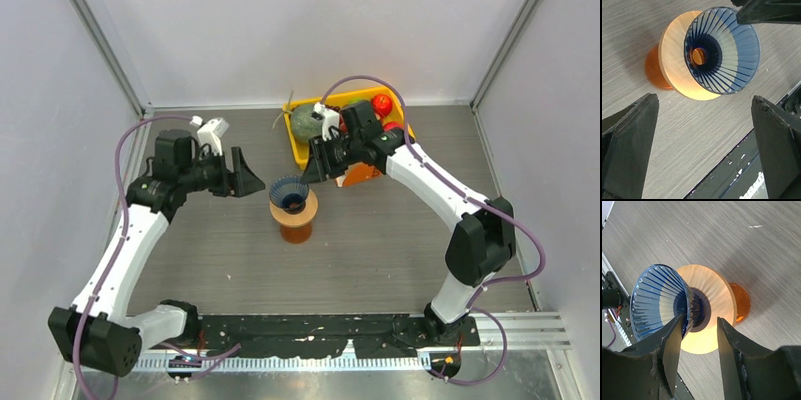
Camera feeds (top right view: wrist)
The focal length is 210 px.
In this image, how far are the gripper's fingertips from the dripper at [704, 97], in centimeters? 12.8 centimeters
